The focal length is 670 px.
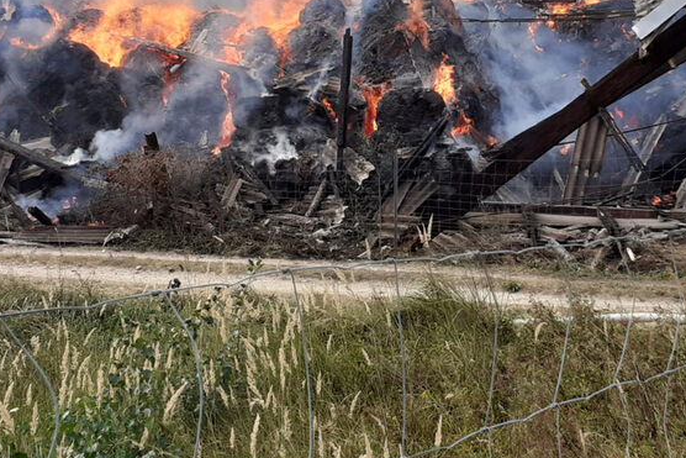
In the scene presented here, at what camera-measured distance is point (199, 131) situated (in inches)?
746

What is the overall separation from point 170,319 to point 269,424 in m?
2.09

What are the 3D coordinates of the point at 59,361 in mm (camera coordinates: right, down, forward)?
(-2028, 935, 5163)

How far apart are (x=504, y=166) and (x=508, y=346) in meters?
7.82

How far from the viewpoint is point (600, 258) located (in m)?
11.1

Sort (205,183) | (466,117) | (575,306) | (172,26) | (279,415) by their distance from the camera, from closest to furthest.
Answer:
(279,415)
(575,306)
(205,183)
(466,117)
(172,26)

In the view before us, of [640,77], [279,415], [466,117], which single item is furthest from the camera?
[466,117]

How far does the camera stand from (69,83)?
1981cm

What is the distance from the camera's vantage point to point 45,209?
651 inches

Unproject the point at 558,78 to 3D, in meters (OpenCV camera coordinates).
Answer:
(7.64, -5.34, 23.03)

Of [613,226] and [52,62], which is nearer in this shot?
[613,226]

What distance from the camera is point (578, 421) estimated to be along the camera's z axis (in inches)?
155

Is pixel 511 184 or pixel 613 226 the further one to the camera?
pixel 511 184

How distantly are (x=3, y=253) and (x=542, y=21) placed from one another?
1930 cm

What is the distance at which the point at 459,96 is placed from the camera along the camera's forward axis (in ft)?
63.1

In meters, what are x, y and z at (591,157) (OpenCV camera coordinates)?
(4.78, -1.37, 12.55)

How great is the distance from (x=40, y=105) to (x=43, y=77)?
0.91 meters

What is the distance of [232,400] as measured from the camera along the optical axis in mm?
4136

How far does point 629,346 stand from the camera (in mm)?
5227

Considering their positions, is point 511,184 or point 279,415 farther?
point 511,184

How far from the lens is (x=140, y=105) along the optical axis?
1952cm

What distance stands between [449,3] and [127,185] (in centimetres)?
1232

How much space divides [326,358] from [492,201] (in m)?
9.17
